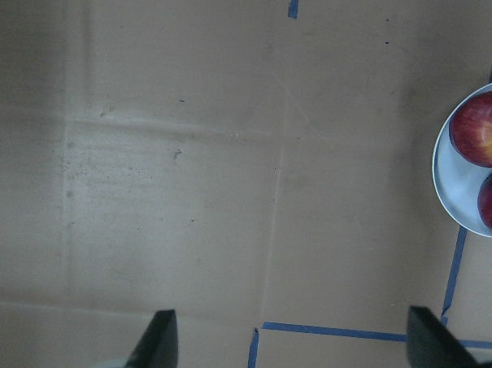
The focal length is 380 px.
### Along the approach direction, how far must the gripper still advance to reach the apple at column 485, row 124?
Close to 8.9in.

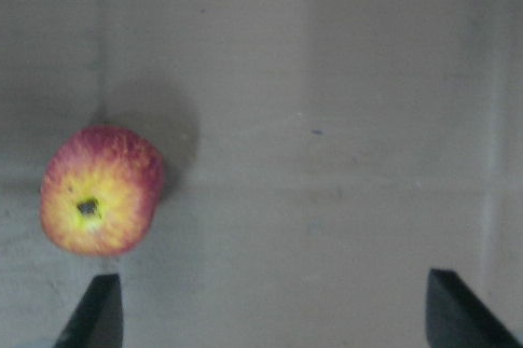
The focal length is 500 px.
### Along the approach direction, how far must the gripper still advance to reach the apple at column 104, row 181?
Close to 3.8in.

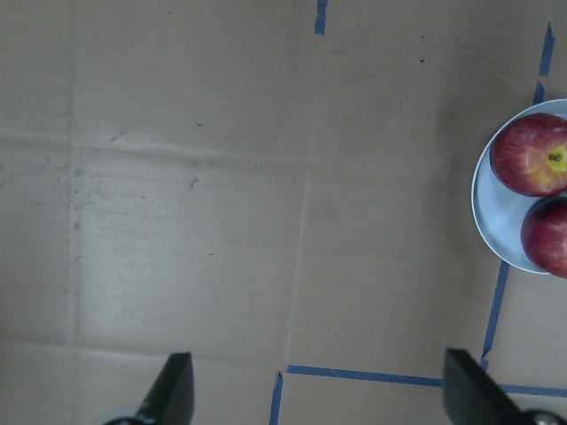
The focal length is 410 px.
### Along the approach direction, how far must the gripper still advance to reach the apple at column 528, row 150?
Close to 8.9in.

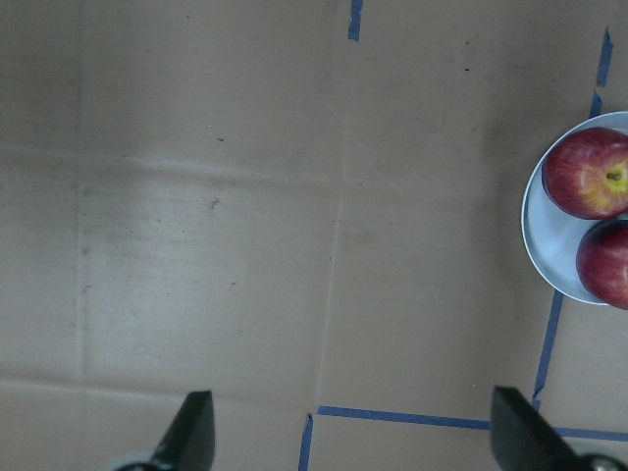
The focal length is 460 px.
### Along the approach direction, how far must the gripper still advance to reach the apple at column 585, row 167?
Close to 8.9in.

